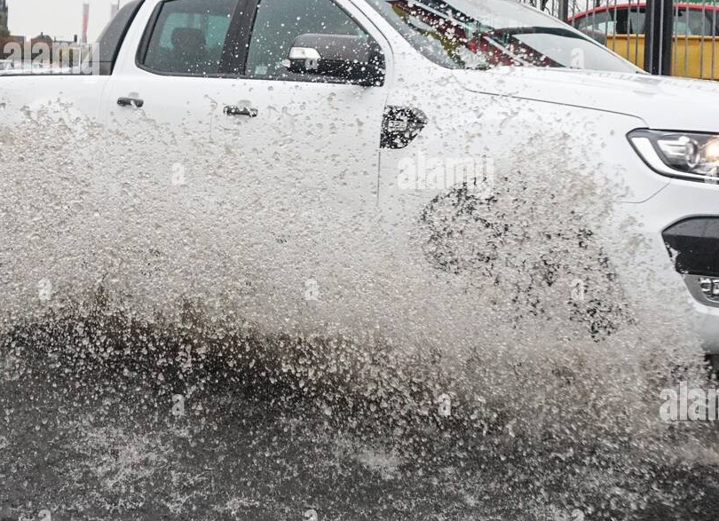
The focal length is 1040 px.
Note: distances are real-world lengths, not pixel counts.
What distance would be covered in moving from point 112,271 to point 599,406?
86.7 inches

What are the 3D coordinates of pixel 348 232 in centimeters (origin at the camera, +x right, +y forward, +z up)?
(-4, 397, 11)

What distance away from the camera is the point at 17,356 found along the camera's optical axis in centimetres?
497

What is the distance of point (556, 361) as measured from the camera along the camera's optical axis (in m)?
3.42

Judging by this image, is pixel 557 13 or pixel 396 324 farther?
pixel 557 13

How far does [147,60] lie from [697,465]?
11.1 feet

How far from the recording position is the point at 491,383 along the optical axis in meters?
3.65

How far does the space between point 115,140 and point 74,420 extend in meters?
1.66

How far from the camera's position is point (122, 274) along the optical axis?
4.53m

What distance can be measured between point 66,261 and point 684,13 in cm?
642

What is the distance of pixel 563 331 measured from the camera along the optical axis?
132 inches

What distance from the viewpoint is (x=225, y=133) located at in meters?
4.60

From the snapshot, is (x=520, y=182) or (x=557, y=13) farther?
(x=557, y=13)

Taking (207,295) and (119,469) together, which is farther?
(207,295)

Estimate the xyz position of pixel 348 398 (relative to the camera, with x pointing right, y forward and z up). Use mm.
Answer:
(-42, 4185, -546)

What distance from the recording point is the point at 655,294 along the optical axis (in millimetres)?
3204

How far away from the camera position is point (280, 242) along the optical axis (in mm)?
4095

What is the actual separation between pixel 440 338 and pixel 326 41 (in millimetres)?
1277

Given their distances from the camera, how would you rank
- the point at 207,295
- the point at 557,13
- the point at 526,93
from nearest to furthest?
the point at 526,93 → the point at 207,295 → the point at 557,13

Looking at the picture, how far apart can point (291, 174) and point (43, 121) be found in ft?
6.19

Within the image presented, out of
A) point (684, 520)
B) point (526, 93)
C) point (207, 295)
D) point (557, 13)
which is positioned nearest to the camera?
point (684, 520)

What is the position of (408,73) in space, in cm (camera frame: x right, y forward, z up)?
(19, 402, 73)

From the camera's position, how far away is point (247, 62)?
4.80m
